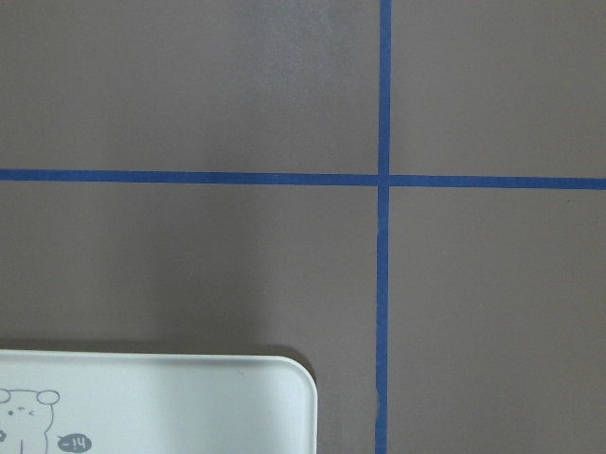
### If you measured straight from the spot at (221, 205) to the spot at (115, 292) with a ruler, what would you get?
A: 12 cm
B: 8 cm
A

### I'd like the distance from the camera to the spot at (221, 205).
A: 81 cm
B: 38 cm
B

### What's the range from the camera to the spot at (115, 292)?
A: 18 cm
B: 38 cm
B

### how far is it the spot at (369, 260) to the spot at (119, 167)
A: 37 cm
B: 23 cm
B

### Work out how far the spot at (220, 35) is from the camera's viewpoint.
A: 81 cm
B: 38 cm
B

